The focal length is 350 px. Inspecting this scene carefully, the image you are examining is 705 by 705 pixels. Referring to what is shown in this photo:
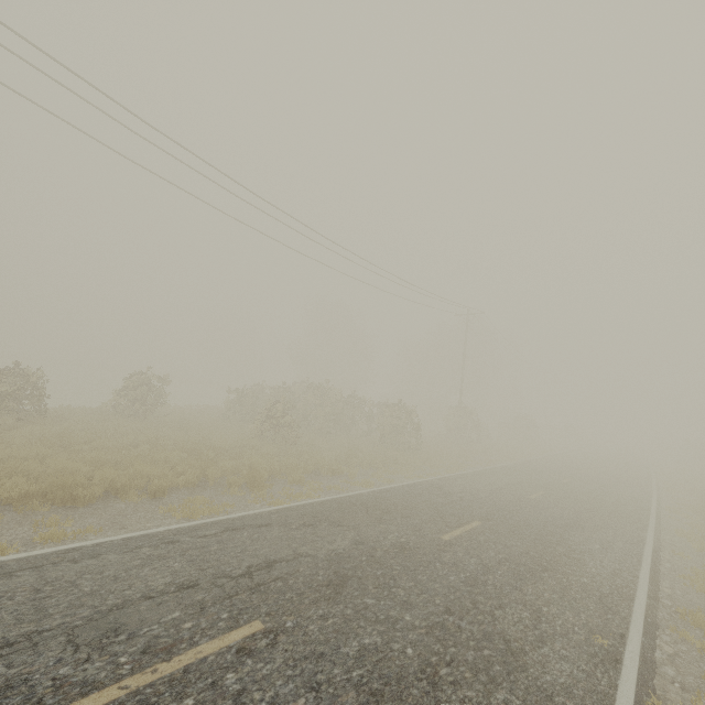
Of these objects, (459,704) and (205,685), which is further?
(459,704)

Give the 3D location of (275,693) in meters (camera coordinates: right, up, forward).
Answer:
(-0.80, -3.58, 3.70)

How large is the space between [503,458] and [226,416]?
1933 cm

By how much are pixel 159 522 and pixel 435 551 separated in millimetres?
6101

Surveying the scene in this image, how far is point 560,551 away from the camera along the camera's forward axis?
892cm

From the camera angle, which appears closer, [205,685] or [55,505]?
[205,685]

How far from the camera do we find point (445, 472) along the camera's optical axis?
1747 centimetres

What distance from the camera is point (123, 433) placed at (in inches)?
593

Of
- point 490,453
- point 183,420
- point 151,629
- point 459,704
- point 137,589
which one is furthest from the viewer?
point 490,453

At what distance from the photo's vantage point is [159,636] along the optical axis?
4.22 m

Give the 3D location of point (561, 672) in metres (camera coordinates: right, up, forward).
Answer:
(2.81, -4.30, 4.74)

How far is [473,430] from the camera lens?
30.1m

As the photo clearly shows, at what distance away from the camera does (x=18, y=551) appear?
19.2 ft

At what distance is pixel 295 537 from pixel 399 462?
10792mm

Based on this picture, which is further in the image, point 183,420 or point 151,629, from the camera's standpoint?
point 183,420

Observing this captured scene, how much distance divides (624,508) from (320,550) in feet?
48.2

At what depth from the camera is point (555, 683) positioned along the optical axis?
4.53 meters

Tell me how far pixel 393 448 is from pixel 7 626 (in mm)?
18792

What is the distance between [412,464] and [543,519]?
7.18 metres

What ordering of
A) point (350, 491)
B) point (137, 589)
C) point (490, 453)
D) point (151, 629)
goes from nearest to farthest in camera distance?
point (151, 629), point (137, 589), point (350, 491), point (490, 453)

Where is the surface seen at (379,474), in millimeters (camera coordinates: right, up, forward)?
(1146, -5169, 14969)
